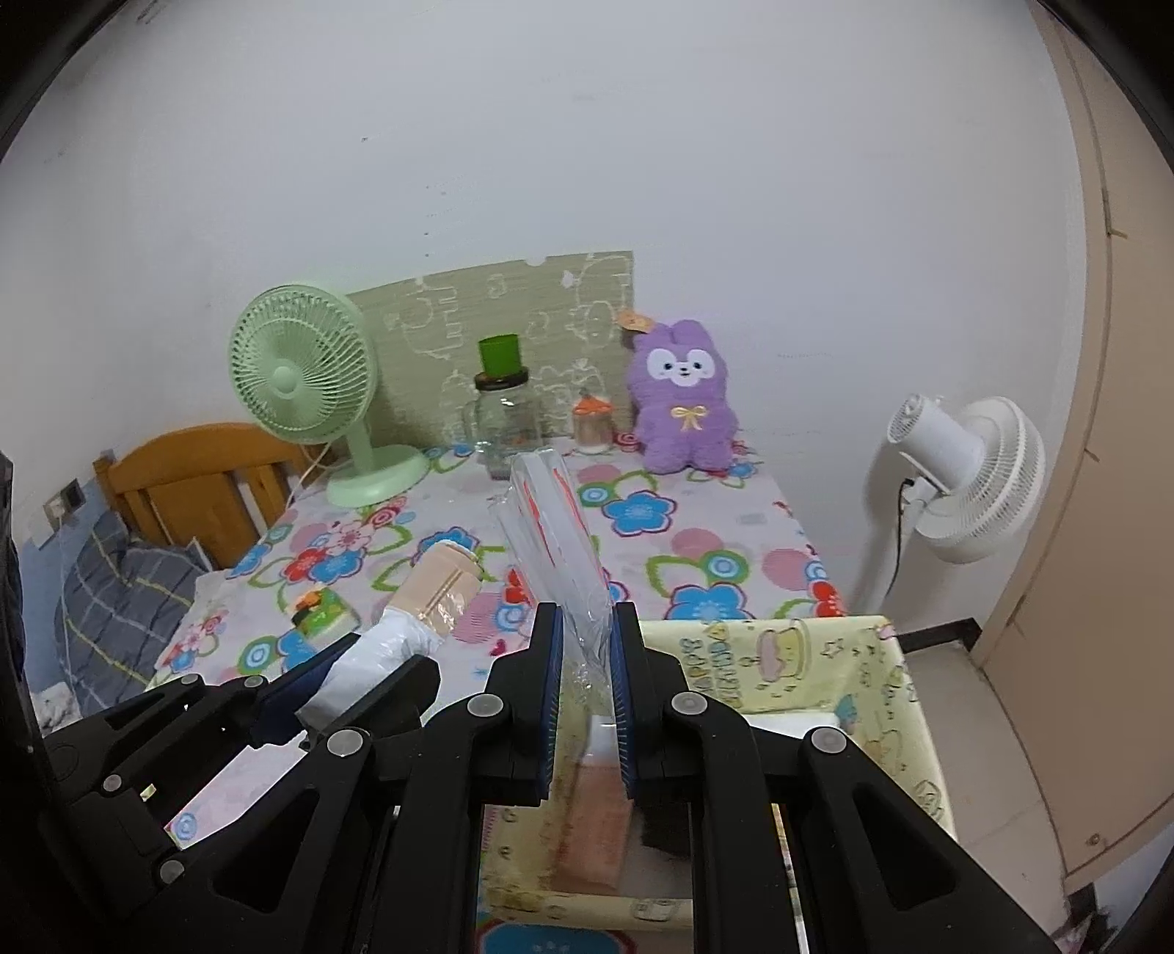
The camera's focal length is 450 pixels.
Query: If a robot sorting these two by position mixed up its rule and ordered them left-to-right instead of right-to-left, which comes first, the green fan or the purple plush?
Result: the green fan
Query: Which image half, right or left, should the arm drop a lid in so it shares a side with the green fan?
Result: left
